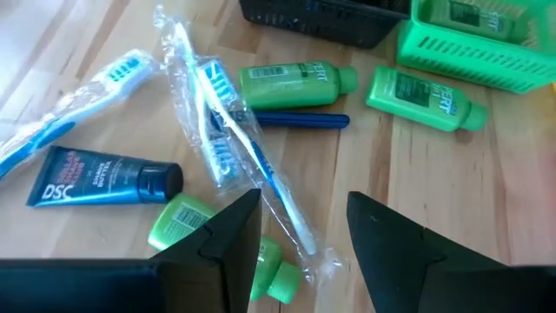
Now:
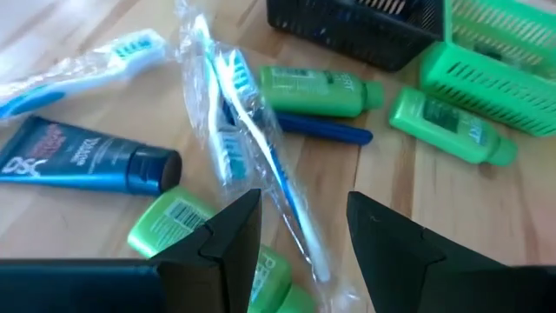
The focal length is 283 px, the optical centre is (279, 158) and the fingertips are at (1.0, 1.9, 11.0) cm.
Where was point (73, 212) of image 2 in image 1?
[102, 223]
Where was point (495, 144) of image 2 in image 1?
[467, 111]
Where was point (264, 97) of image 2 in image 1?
[245, 101]
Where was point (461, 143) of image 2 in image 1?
[434, 115]
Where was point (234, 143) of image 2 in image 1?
[224, 147]
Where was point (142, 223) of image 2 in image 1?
[157, 227]
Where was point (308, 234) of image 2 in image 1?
[294, 219]
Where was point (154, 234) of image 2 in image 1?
[167, 235]
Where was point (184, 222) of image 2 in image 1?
[189, 223]
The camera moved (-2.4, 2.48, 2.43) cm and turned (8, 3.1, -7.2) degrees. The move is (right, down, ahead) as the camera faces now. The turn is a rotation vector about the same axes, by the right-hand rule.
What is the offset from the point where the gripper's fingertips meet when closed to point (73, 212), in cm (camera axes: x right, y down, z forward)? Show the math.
Same point in image 1: (102, 223)
Lens distortion: small
Without the rotation = (102, 223) rotated by (-8, -3.1, 7.2) degrees = (63, 244)
Shift in y = 244 - 212 = 32 px
Pixels from centre = 244 - 158 = 86 px
Depth = (focal length · move down - pixels from centre · move ahead) / shift = (283 · 2.48 - 86 · 2.43) / 32 = (701.84 - 208.98) / 32 = 492.86 / 32 = 15.4 cm
Right of the camera ≈ -11.4 cm
Down from the camera ≈ 3.0 cm
From the fingertips = (right, down, depth) - fingertips = (-11.4, 3.0, 15.4) - (1.0, 1.9, 11.0) = (-12.4, 1.1, 4.4) cm
Between the fingers? no
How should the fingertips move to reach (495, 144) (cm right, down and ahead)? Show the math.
Same point in image 1: (467, 111)
Lens distortion: small
Without the rotation = (467, 111) rotated by (-8, -3.1, 7.2) degrees = (446, 174)
Shift in x = 446 - 495 = -49 px
Pixels from centre = 446 - 279 = 167 px
Depth = (focal length · move right - pixels from centre · move ahead) / shift = (283 · (-2.4) - 167 · 2.43) / (-49) = (-679.2 - 405.81) / (-49) = -1085.01 / (-49) = 22.1 cm
Right of the camera ≈ 17.2 cm
Down from the camera ≈ -1.1 cm
From the fingertips = (right, down, depth) - fingertips = (17.2, -1.1, 22.1) - (1.0, 1.9, 11.0) = (16.2, -3.0, 11.1) cm
Between the fingers? no
